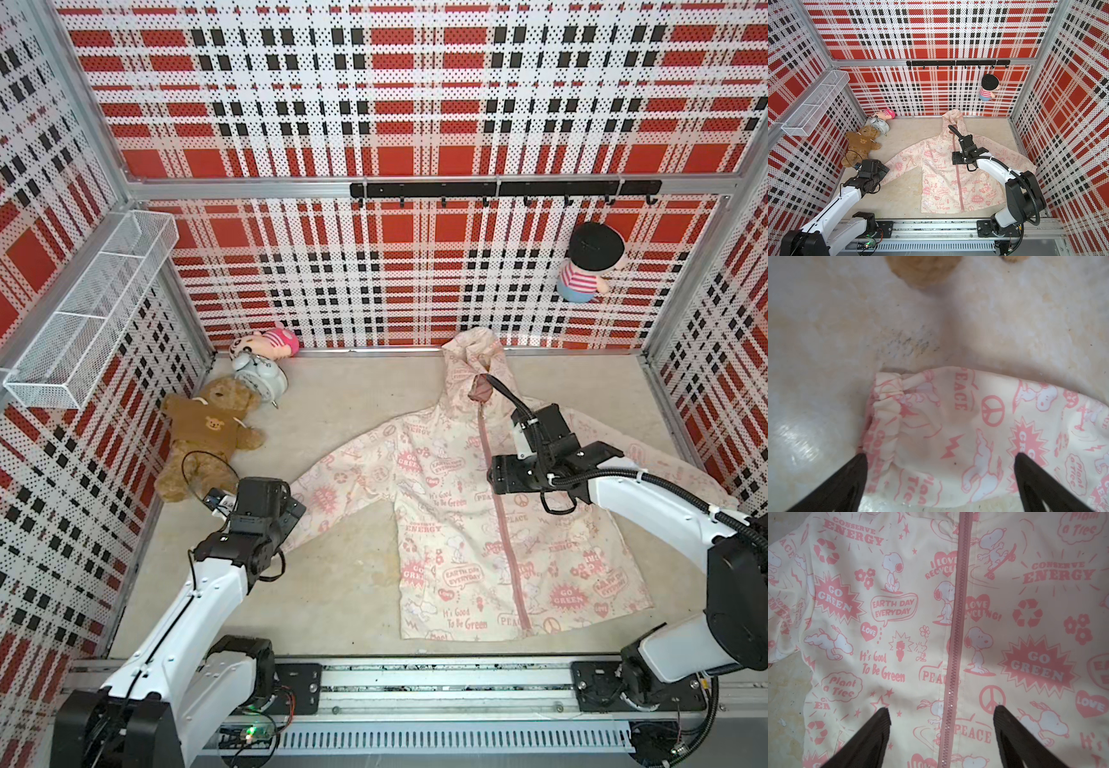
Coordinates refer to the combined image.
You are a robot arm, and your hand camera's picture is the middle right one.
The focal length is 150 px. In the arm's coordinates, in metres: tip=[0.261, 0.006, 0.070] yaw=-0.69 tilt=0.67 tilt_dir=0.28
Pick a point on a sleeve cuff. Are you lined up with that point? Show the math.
Sleeve cuff: at (885, 403)
Going straight down, the gripper lands at: (926, 446)
Gap right in the picture: about -0.030 m
Gap up in the picture: about 0.031 m
Picture right, in the arm's axes = (cos(yaw), sin(yaw)) = (cos(-0.69), sin(-0.69)) = (0.771, -0.637)
Picture up, in the arm's axes = (-sin(yaw), cos(yaw)) = (0.637, 0.771)
Move = gap right * picture right + gap up * picture up = -0.030 * (0.771, -0.637) + 0.031 * (0.637, 0.771) = (-0.003, 0.043) m
Target = tip + move = (0.261, 0.006) + (-0.003, 0.043) = (0.258, 0.049) m
Distance to move = sqrt((-0.003)^2 + 0.043^2) = 0.043 m
Lined up (within 0.02 m)? 0.043 >= 0.02, so no
